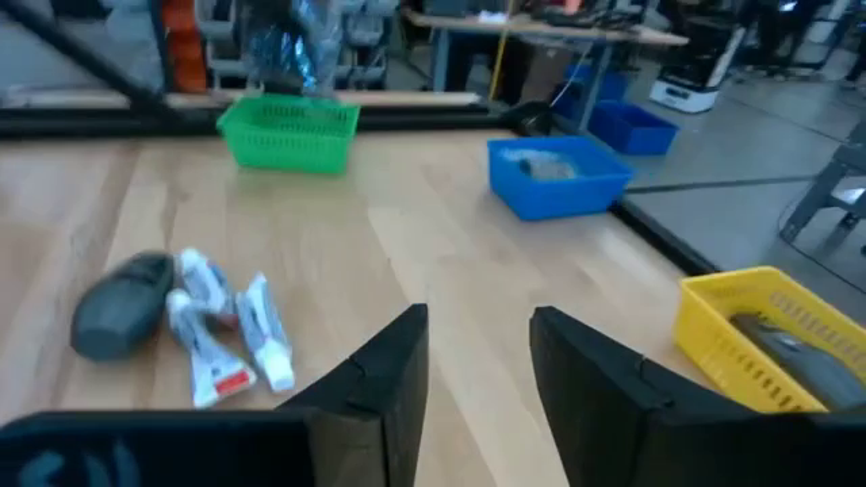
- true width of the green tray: 145 mm
